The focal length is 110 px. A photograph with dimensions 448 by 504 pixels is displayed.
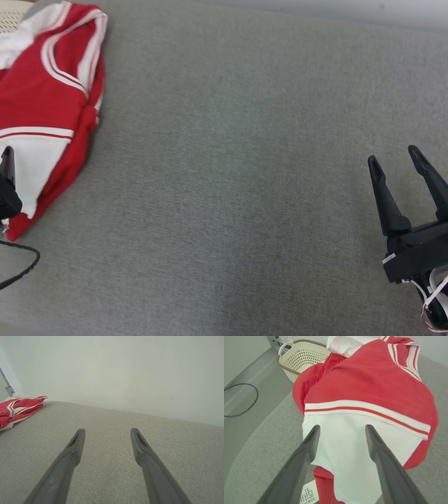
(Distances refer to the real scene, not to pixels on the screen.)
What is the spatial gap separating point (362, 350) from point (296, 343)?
23.32 inches

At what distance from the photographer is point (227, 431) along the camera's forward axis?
0.581 metres

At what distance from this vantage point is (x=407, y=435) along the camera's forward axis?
4.50 inches

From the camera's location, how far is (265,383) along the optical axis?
74.0cm

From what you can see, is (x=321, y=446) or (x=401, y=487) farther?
(x=321, y=446)

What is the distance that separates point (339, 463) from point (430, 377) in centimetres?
25.6

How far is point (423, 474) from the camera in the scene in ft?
0.461

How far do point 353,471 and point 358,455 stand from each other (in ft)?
0.052

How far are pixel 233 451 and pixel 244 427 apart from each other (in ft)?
0.410

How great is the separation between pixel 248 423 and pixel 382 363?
69.7 cm

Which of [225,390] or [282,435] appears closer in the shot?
[282,435]

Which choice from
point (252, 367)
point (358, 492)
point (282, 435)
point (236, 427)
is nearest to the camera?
point (358, 492)

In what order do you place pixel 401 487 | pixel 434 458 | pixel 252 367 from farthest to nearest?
1. pixel 252 367
2. pixel 434 458
3. pixel 401 487

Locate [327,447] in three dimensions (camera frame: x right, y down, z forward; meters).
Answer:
(-0.009, 0.030, 0.125)

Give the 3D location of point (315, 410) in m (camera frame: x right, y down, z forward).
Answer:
(-0.026, -0.012, 0.147)

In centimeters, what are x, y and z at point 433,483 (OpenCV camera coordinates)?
(12.4, 8.1, 13.6)

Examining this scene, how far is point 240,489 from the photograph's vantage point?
0.549 ft

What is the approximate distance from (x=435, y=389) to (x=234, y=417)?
854 mm

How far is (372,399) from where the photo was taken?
0.125m

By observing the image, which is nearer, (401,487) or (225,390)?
(401,487)

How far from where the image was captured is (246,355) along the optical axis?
593mm

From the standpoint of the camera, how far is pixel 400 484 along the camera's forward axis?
5.6cm

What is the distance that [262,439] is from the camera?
0.639ft
